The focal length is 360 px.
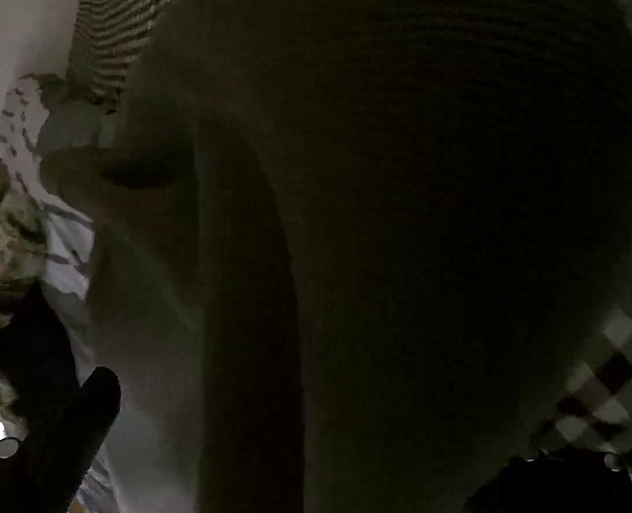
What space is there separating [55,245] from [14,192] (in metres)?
0.08

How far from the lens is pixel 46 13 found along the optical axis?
599mm

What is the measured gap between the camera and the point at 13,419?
342 mm

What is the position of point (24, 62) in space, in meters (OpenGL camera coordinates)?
(-0.780, 0.571, -0.633)

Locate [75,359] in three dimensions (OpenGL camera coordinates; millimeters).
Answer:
(-324, -139, -393)

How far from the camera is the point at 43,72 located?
0.69m

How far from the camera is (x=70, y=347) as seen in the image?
38.3cm

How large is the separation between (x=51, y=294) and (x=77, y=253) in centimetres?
6.9

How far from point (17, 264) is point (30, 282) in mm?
33

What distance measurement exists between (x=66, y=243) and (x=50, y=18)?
0.84 metres

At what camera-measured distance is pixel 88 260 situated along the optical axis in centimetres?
31.9

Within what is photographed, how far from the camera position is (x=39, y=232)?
313 mm

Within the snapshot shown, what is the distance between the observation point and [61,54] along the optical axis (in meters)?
0.70

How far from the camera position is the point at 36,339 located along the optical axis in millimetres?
349

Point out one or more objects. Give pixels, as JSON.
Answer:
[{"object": "garment", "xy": [384, 190]}]
